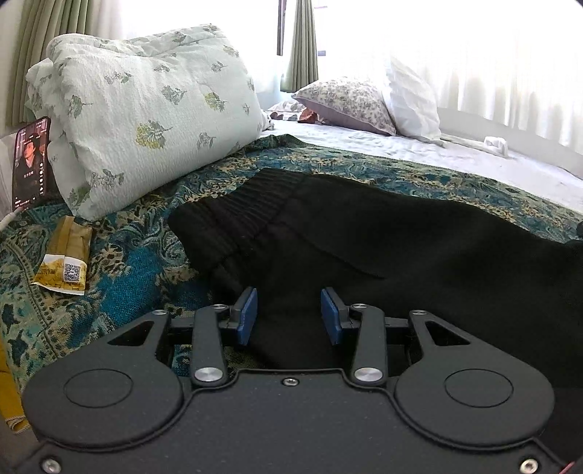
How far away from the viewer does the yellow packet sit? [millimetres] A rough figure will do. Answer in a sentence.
Along the camera's viewing axis, the yellow packet is 152 millimetres out.
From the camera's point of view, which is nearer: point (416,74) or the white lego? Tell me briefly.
I don't see any white lego in this image.
